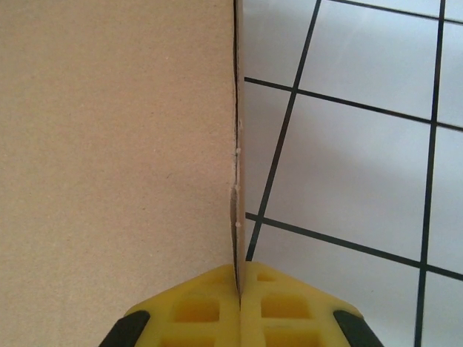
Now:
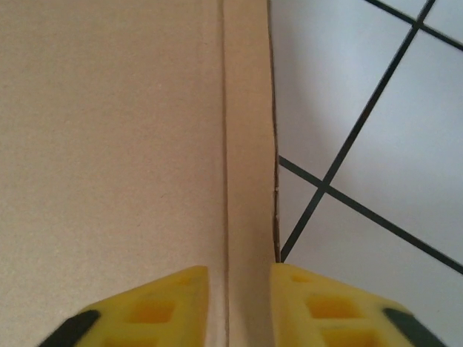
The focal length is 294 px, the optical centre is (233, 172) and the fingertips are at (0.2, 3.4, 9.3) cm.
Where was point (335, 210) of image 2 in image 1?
[273, 234]
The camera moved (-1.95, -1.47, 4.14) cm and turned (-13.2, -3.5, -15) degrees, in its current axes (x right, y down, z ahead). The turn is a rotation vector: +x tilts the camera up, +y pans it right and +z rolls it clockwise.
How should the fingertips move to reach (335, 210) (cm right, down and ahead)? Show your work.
Match in image 1: (273, 234)
Lens distortion: small
Corrected for the turn = (273, 234) rotated by (13.2, 3.5, 15) degrees = (282, 177)
Disparity in x = 282 - 335 = -53 px
Pixels from centre = 282 - 233 = 49 px
Depth = (focal length * move right - pixels from centre * move ahead) / disparity = (294 * (-1.95) - 49 * 4.14) / (-53) = (-573.3 - 202.86) / (-53) = -776.16 / (-53) = 14.6 cm
Right of the camera = (x - centre x) * depth / focal length = (335 - 233) * 14.6 / 294 = 5.1 cm
Down from the camera = (y - centre y) * depth / focal length = (210 - 172) * 14.6 / 294 = 1.9 cm
From the fingertips = (right, down, depth) - fingertips = (5.1, 1.9, 14.6) - (0.2, 3.4, 9.3) = (4.9, -1.5, 5.3) cm
Would closing now pinch that exact spot? no
